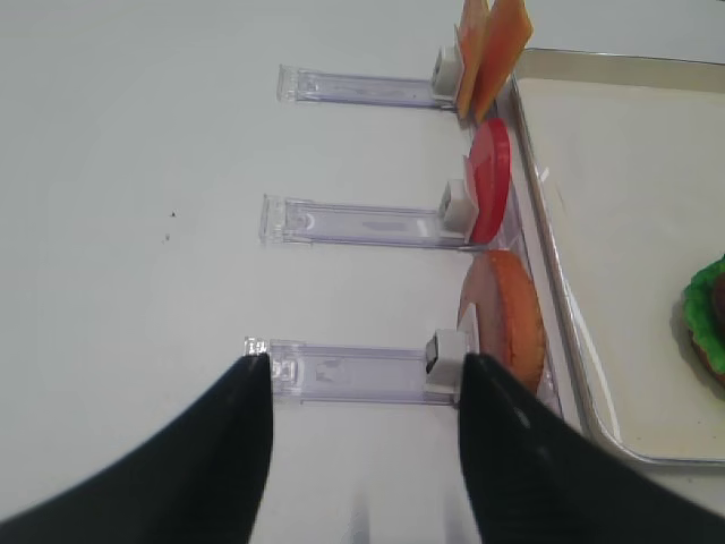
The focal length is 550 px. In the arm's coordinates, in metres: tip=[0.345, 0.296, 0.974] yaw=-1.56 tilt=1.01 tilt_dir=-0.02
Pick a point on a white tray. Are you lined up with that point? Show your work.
White tray: at (623, 133)
Where the gripper would land if it went straight down: (345, 540)
Gap right in the picture ≈ 0.234 m
Gap up in the picture ≈ 0.312 m
Picture right, in the arm's axes = (cos(yaw), sin(yaw)) = (cos(-1.56), sin(-1.56)) = (0.011, -1.000)
Picture up, in the arm's axes = (-sin(yaw), cos(yaw)) = (1.000, 0.011)
Move = gap right × picture right + gap up × picture up = 0.234 × (0.011, -1.000) + 0.312 × (1.000, 0.011) = (0.315, -0.231) m
New position = tip + move = (0.345, 0.296) + (0.315, -0.231) = (0.660, 0.065) m
Length of the move = √(0.315² + (-0.231)²) = 0.391 m
Lined up (within 0.02 m)? 0.391 ≥ 0.02, so no
